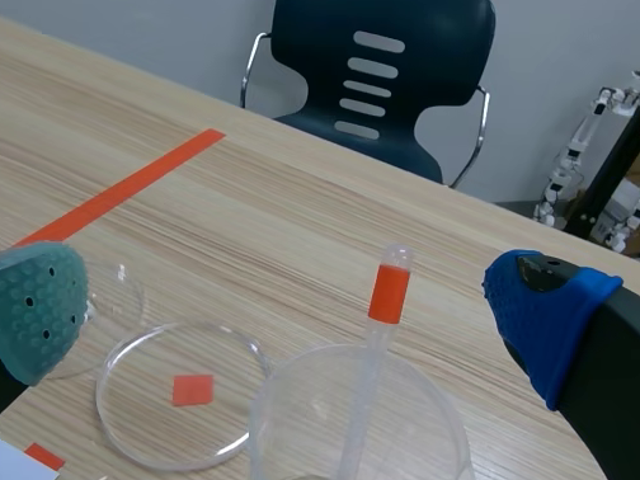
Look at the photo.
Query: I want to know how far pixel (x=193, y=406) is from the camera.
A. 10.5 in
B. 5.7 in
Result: A.
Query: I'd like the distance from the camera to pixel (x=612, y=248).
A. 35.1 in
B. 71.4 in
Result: B.
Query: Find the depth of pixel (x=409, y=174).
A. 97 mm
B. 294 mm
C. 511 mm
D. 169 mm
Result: C.
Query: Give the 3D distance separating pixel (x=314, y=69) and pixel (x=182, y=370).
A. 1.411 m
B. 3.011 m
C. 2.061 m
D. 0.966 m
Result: D.
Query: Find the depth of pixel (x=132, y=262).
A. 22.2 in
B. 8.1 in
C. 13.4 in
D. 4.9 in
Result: C.
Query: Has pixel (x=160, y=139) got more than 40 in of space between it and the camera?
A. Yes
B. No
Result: B.
